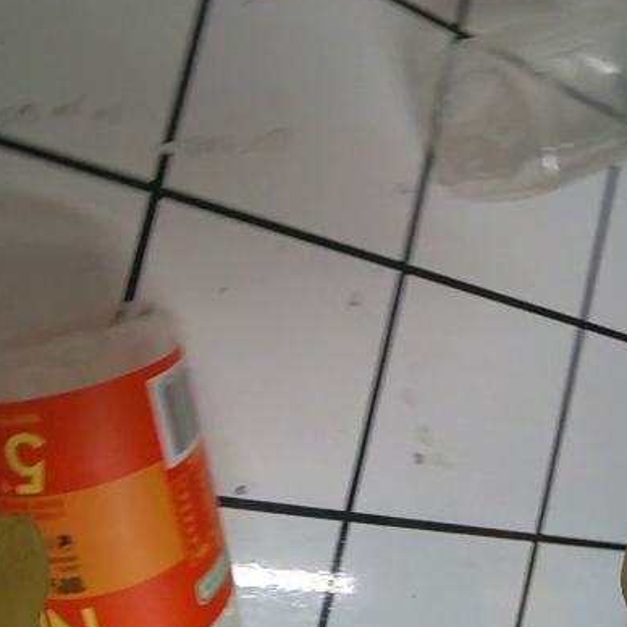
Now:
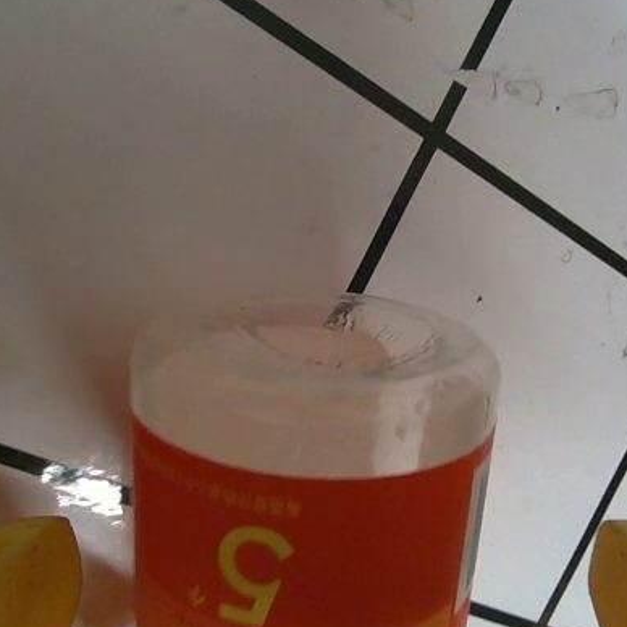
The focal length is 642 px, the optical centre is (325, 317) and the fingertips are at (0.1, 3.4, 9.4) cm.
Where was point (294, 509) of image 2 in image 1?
[36, 417]
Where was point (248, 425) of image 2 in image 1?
[6, 381]
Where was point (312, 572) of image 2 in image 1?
[58, 451]
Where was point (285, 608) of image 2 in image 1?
[51, 476]
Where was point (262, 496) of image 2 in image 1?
[18, 415]
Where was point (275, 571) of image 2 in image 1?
[39, 456]
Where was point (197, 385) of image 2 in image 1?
out of view
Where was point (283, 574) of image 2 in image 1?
[44, 456]
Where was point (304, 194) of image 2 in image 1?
[73, 248]
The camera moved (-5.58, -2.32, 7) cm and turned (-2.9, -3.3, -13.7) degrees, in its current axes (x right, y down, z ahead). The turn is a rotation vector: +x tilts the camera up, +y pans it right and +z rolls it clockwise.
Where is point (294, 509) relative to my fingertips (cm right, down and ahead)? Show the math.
Match in image 1: (36, 417)
Lens distortion: small
Without the rotation = (36, 417) rotated by (2.9, 3.3, 13.7) degrees = (69, 317)
Disparity in x = 69 - 294 = -225 px
Pixels from centre = 69 - 325 = -256 px
Depth = (focal length * move right - pixels from centre * move ahead) / disparity = (642 * (-5.58) - (-256) * 7) / (-225) = (-3582.36 - (-1792)) / (-225) = -1790.36 / (-225) = 8.0 cm
Right of the camera = (x - centre x) * depth / focal length = (294 - 325) * 8.0 / 642 = -0.4 cm
Down from the camera = (y - centre y) * depth / focal length = (509 - 317) * 8.0 / 642 = 2.4 cm
From the fingertips = (right, down, depth) - fingertips = (-0.4, 2.4, 8.0) - (0.1, 3.4, 9.4) = (-0.5, -1.0, -1.4) cm
Between the fingers? maybe
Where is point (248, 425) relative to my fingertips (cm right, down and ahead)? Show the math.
Match in image 1: (6, 381)
Lens distortion: small
Without the rotation = (6, 381) rotated by (2.9, 3.3, 13.7) degrees = (49, 277)
Disparity in x = 49 - 248 = -199 px
Pixels from centre = 49 - 325 = -276 px
Depth = (focal length * move right - pixels from centre * move ahead) / disparity = (642 * (-5.58) - (-276) * 7) / (-199) = (-3582.36 - (-1932)) / (-199) = -1650.36 / (-199) = 8.3 cm
Right of the camera = (x - centre x) * depth / focal length = (248 - 325) * 8.3 / 642 = -1.0 cm
Down from the camera = (y - centre y) * depth / focal length = (425 - 317) * 8.3 / 642 = 1.4 cm
From the fingertips = (right, down, depth) - fingertips = (-1.0, 1.4, 8.3) - (0.1, 3.4, 9.4) = (-1.1, -2.0, -1.1) cm
Between the fingers? no
